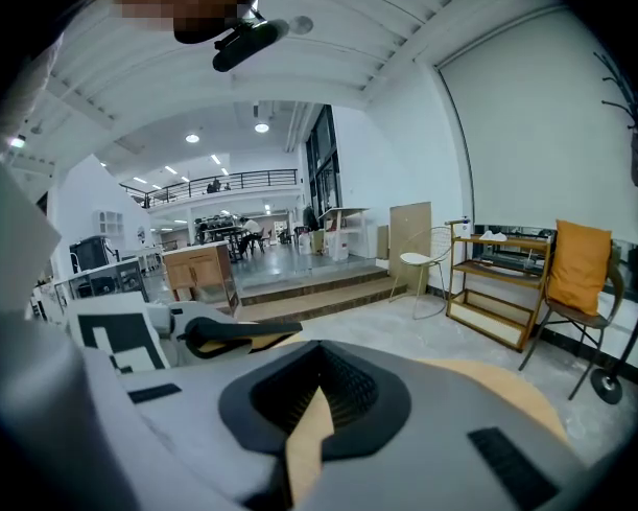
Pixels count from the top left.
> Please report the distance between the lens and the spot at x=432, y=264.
roughly 1.21m
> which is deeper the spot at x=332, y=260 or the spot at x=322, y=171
the spot at x=322, y=171
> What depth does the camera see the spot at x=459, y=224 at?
roughly 1.04m
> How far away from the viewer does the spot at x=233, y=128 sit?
roughly 4.82m
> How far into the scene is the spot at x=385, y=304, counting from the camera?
roughly 1.48m
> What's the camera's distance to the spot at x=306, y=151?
roughly 6.18m
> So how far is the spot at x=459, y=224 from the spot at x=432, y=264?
roughly 0.42m
